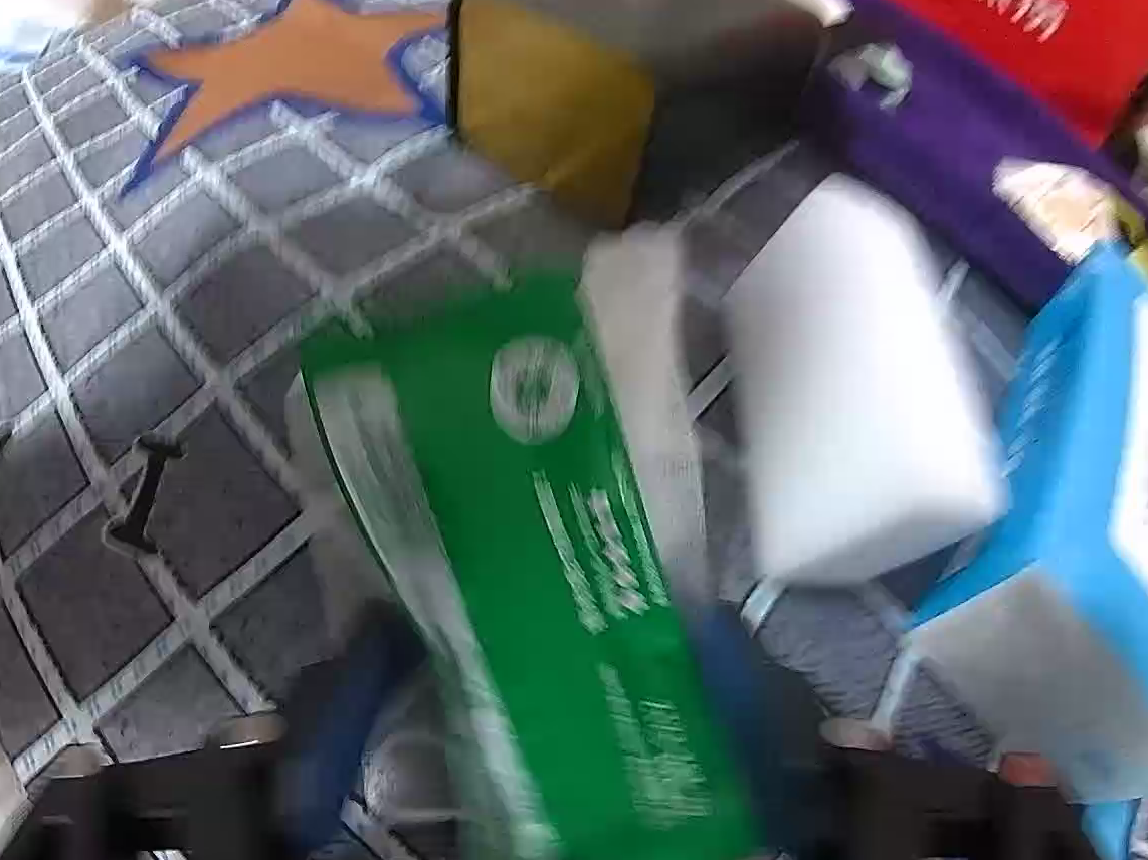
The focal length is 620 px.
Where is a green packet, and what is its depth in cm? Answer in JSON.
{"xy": [471, 438], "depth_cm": 10.0}
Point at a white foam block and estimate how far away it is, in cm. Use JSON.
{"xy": [869, 438], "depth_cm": 10.0}
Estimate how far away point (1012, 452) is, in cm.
13.3
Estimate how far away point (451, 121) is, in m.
0.192
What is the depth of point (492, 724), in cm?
9.7
